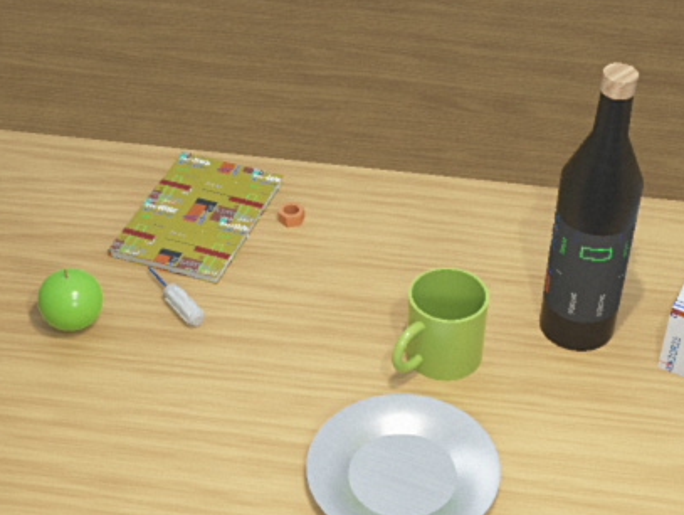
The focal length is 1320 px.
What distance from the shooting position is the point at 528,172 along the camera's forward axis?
2.507 m

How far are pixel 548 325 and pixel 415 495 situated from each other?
243 millimetres

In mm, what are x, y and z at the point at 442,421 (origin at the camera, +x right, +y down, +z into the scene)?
(93, 151, 1212)

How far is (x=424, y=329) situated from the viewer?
123.0 centimetres

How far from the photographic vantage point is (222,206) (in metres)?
1.444

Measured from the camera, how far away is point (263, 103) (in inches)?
105.03

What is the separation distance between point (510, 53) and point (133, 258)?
1.600 m

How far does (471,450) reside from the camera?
1.187 meters

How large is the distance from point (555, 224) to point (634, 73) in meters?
0.173

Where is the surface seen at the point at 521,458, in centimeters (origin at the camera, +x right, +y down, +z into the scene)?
(16.3, 18.2, 119.4)

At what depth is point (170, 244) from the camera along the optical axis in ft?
4.579

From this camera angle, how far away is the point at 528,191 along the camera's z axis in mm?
1485

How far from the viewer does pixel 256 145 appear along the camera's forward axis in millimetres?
2563

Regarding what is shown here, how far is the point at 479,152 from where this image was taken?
8.377 feet

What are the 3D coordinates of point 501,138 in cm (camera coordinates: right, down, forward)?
(31.3, -23.2, 258.7)

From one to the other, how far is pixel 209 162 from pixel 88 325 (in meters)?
0.281
